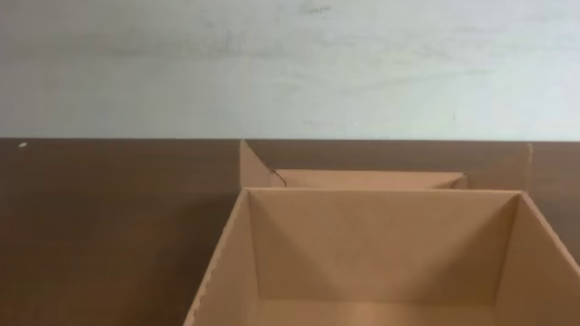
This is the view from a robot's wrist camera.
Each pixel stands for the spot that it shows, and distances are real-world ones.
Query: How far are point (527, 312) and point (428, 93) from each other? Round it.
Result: 0.38 m
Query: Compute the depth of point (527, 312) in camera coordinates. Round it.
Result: 0.27 m
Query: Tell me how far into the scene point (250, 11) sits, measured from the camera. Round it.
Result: 0.58 m
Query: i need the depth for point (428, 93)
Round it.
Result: 0.60 m
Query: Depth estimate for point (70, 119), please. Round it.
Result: 0.68 m
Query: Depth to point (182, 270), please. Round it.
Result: 0.40 m
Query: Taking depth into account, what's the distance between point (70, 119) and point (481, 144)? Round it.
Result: 0.58 m
